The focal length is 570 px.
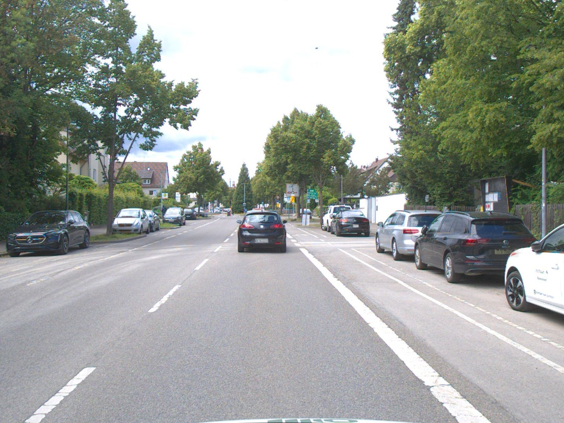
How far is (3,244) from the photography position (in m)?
23.7

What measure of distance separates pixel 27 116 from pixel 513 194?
21.3m

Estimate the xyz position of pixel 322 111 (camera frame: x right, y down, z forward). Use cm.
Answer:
(322, -763, 4549)

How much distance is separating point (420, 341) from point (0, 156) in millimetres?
24258

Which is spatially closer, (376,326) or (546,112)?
(376,326)

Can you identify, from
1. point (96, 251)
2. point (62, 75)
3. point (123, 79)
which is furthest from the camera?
point (62, 75)

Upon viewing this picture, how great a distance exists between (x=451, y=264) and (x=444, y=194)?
16785 mm

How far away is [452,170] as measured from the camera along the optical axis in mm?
28224

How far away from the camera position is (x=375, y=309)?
8.94m

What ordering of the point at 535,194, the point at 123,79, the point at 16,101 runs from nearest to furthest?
the point at 535,194
the point at 16,101
the point at 123,79

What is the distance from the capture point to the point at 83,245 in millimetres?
22726

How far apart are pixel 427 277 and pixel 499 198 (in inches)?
390

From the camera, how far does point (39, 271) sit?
1458 cm

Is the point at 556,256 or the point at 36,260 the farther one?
the point at 36,260

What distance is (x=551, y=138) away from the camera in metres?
15.1

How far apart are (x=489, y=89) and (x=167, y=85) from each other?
52.5 ft

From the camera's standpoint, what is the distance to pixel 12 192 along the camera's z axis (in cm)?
2846

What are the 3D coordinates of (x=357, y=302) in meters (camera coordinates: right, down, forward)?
(1.25, 1.45, 9.47)

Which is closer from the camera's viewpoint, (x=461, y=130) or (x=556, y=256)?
(x=556, y=256)

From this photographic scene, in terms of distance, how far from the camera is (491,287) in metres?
11.4

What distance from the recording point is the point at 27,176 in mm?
29678

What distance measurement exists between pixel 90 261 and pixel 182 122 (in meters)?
12.2

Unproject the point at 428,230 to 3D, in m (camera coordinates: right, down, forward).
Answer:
(3.67, 0.46, 14.22)
